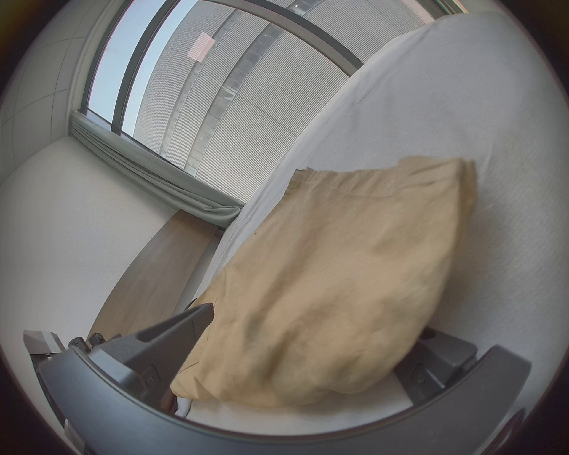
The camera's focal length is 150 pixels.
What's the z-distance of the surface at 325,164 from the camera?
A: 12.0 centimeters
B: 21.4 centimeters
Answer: B
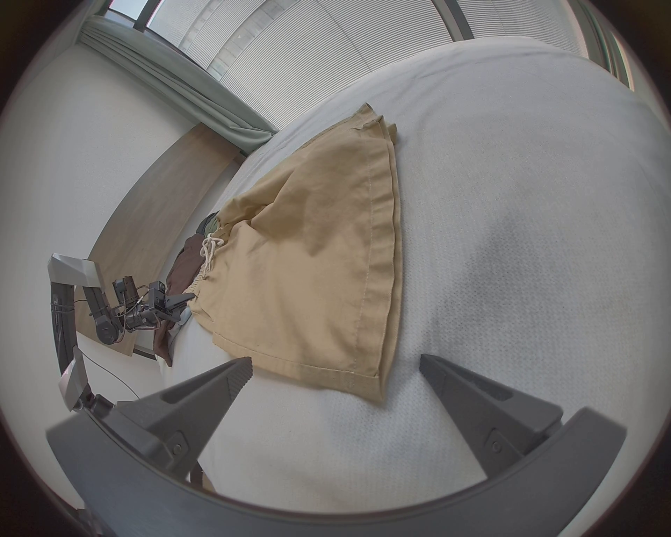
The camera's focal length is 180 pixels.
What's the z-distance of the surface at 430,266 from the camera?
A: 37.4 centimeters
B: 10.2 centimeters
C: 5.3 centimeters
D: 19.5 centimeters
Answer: B
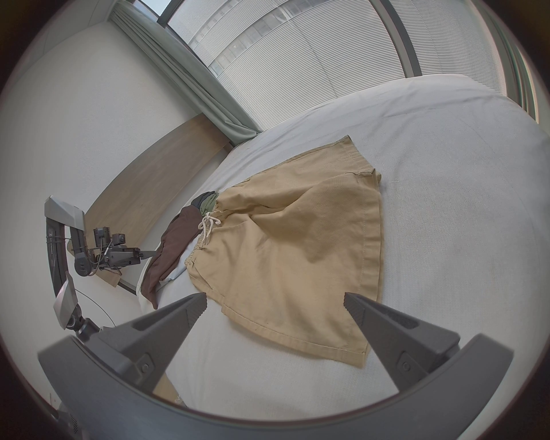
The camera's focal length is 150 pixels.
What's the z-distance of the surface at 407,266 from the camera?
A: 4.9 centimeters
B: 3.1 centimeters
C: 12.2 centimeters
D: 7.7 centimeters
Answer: C
